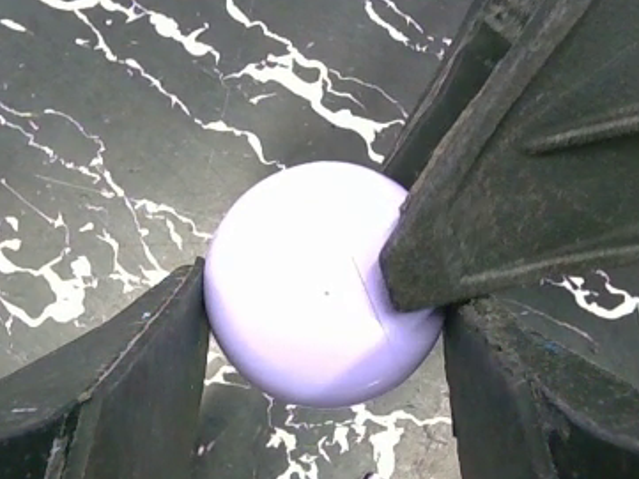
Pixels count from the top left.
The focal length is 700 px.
Q1. What distance is the spot at 358,152 from the camera at, in mm? No need to be exact. Just the number.
A1. 293

Q2. How far from the camera would you say the spot at 255,440 is, in mm? No need to be exact. Just the number.
A2. 252

Q3. For this image, determine the depth of the spot at 372,43. (in mm) No need to be exact. Just the number.
A3. 310

